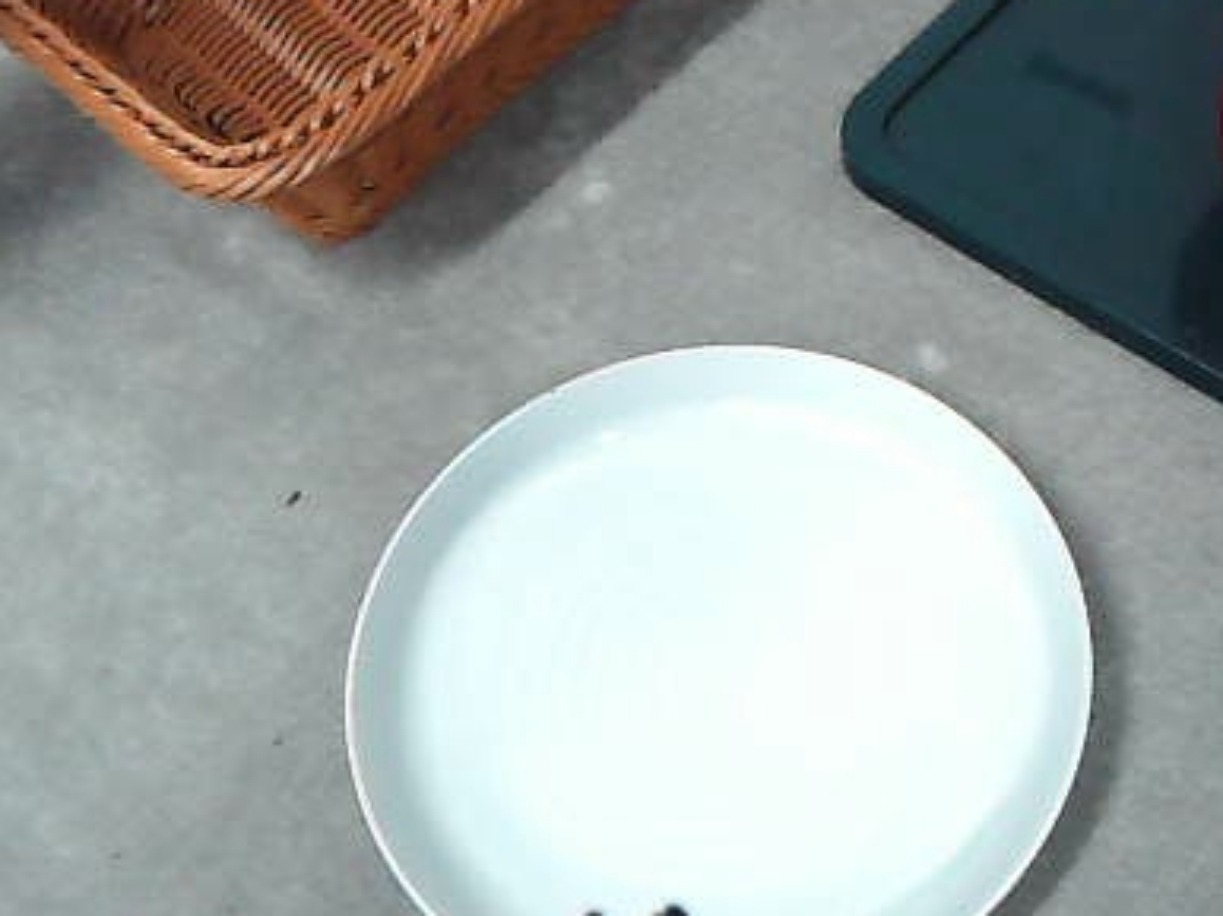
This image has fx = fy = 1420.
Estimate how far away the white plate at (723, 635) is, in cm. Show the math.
Actual size ≈ 18.5 cm
Edge pixels: (345, 697), (1092, 668)
Size in the image = sqrt((1092 - 345)^2 + (697 - 668)^2) = 748 px
Distance = focal length * actual size / size in the image = 1420 * 18.5 / 748 = 35.1 cm
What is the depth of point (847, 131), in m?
0.43
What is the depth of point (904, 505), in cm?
37.6
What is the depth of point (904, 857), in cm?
33.6
